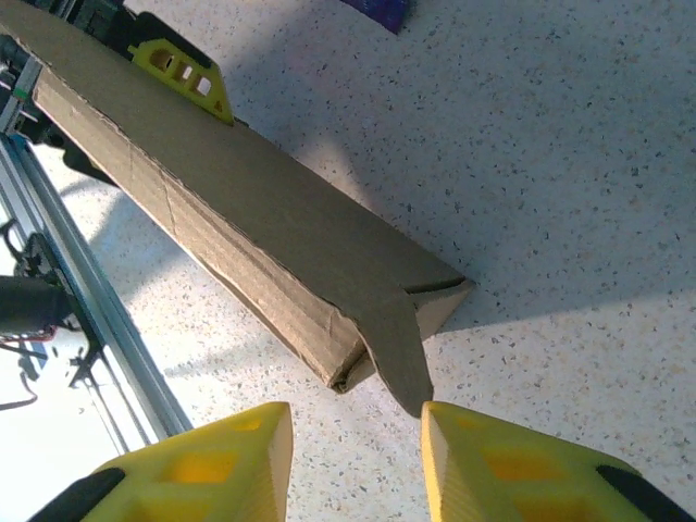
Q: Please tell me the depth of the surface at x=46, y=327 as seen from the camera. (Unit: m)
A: about 0.462 m
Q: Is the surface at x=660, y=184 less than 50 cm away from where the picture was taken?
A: yes
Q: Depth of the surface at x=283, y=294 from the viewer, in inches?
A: about 5.1 in
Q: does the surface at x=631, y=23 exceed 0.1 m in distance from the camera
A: yes
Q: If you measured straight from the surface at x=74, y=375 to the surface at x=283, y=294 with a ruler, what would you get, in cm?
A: about 43.2 cm
